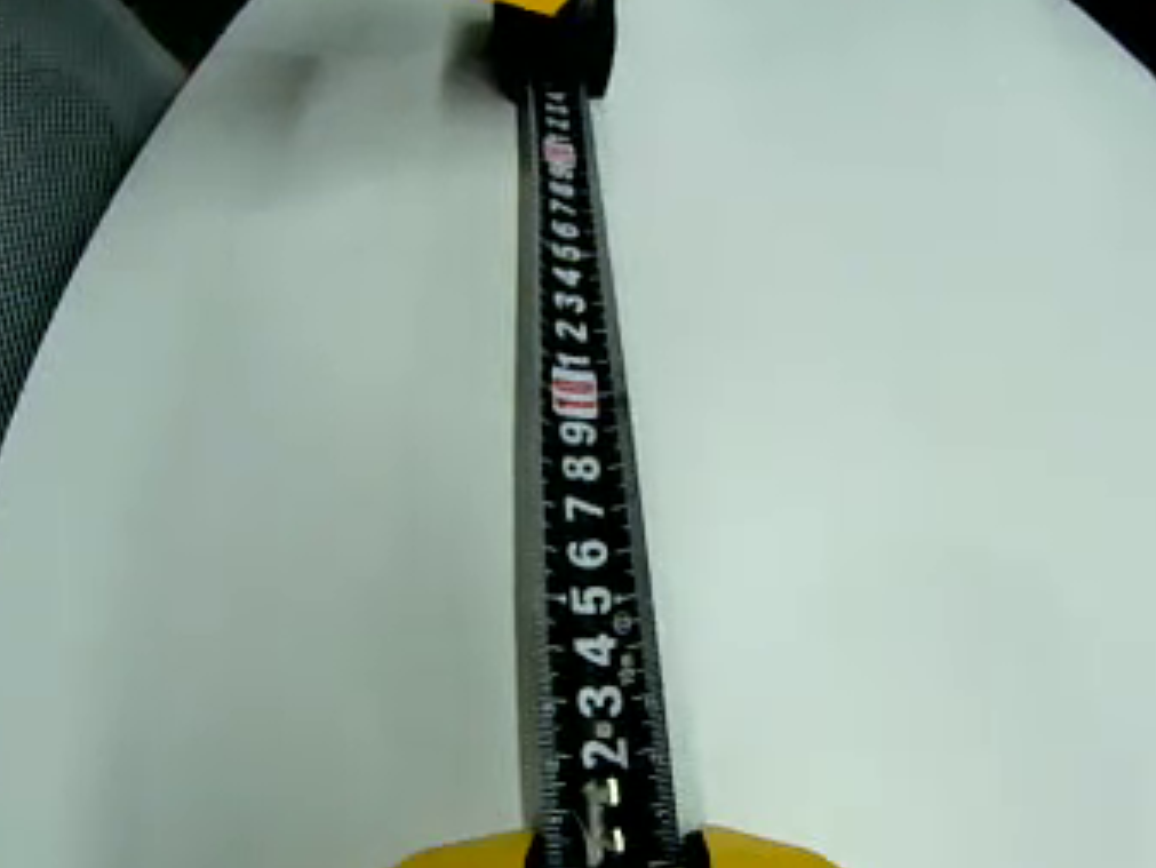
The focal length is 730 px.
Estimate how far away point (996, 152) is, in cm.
23.5
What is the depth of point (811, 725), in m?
0.13
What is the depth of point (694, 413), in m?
0.17
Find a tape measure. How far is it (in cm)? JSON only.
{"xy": [602, 783], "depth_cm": 12.3}
